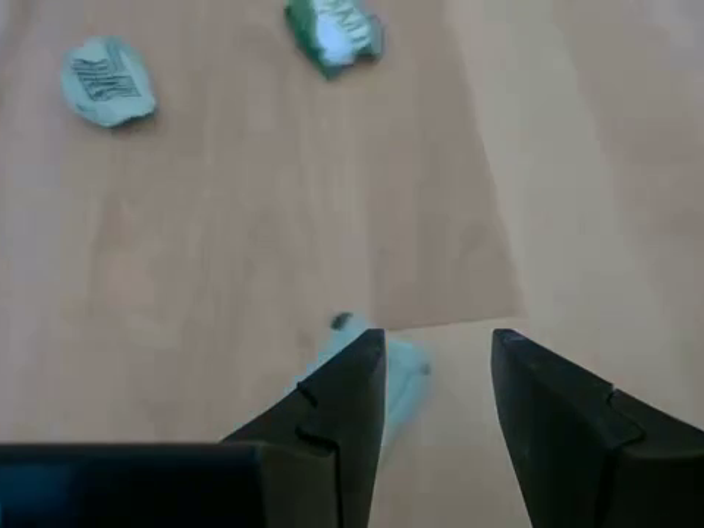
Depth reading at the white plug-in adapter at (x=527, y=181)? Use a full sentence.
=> I don't see the white plug-in adapter anywhere in the frame.
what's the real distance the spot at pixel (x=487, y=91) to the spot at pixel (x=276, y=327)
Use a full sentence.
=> In the real scene, the spot at pixel (x=487, y=91) and the spot at pixel (x=276, y=327) are separated by 124 millimeters, point to point.
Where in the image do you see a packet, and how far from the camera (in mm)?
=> (x=401, y=364), 141 millimeters
